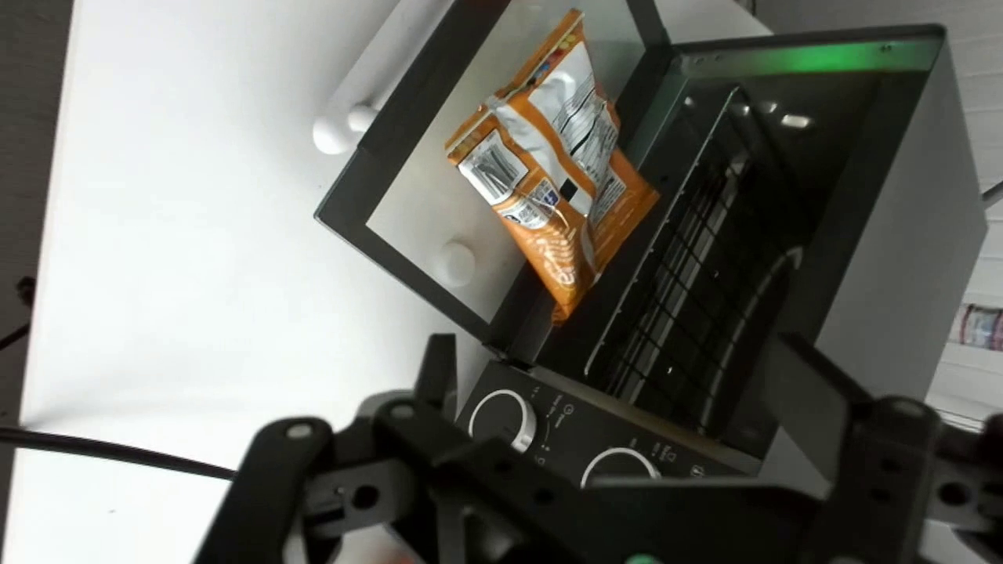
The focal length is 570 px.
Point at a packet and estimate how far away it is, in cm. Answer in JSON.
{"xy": [534, 151], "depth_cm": 32.4}
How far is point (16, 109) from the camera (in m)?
0.814
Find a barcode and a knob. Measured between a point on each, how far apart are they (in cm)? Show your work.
Barcode: pixel (492, 167), depth ≈ 31.0 cm
Knob: pixel (503, 417), depth ≈ 35.1 cm
Difference in the image plane ≈ 14.5 cm
Depth difference = 35.1 - 31.0 = 4.1 cm
Straight-line distance = sqrt(difference in the image plane^2 + depth difference^2) = sqrt(14.5^2 + 4.1^2) = 15.1 cm
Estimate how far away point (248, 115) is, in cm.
30.0
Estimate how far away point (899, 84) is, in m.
0.344
